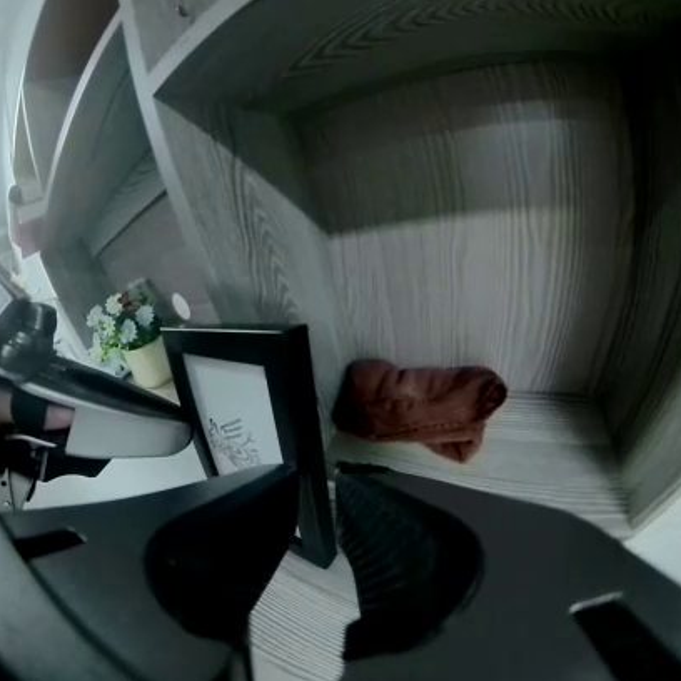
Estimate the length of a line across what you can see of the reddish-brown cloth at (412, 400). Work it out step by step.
True size ≈ 12.5 cm
Edge pixels: (343, 383), (486, 418)
Size in pixels = √((486 − 343)² + (418 − 383)²) = 147 px
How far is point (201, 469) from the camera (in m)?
0.228
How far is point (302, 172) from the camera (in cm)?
18.1
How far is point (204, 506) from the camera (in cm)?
6.0
